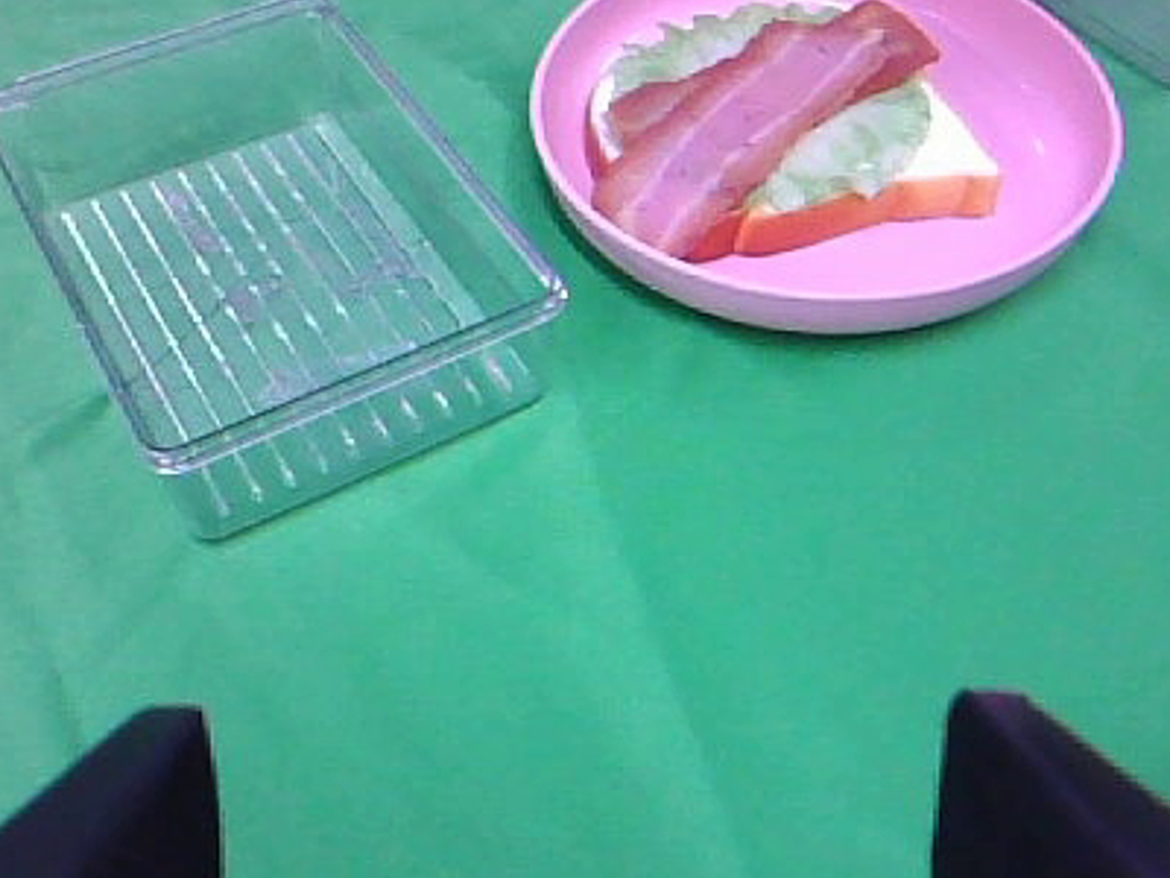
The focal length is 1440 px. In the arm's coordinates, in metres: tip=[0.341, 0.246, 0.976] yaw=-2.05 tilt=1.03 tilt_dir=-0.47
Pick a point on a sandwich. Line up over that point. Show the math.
Sandwich: at (773, 127)
Going straight down, the gripper lands: below the picture
Gap right in the picture ≈ 0.073 m
Gap up in the picture ≈ 0.349 m
Picture right, in the arm's axes = (cos(yaw), sin(yaw)) = (cos(-2.05), sin(-2.05)) = (-0.461, -0.887)
Picture up, in the arm's axes = (-sin(yaw), cos(yaw)) = (0.887, -0.461)
Move = gap right × picture right + gap up × picture up = 0.073 × (-0.461, -0.887) + 0.349 × (0.887, -0.461) = (0.276, -0.226) m
Target = tip + move = (0.341, 0.246) + (0.276, -0.226) = (0.617, 0.020) m
Length of the move = √(0.276² + (-0.226)²) = 0.357 m
Lined up already (within 0.02 m)? 0.357 ≥ 0.02, so no
